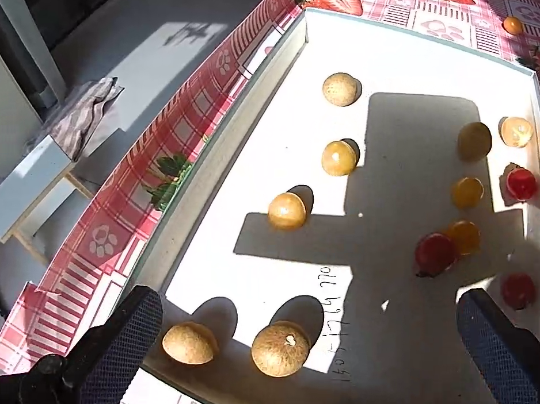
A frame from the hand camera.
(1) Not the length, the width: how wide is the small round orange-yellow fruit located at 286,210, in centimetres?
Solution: About 2.1 cm across.
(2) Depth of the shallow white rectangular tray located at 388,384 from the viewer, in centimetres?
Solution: That's 15.4 cm.
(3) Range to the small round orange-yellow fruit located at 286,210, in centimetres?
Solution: The camera is 19.3 cm from the small round orange-yellow fruit located at 286,210.
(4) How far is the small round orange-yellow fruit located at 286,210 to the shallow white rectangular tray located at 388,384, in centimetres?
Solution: That's roughly 10.7 cm.
